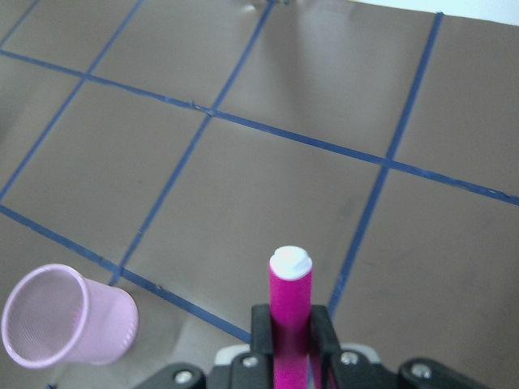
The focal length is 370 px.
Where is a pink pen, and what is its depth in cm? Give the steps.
Location: (290, 262)
Opposite edges: (272, 317), (309, 317)
Span in pixels = 309 - 272 = 37 px
Physical span: about 1.5 cm
Depth = focal length * physical span / span in pixels = 370 * 1.5 / 37 = 15.0 cm
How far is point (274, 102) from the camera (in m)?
0.512
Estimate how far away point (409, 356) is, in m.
0.354
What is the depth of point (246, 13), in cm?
59.5
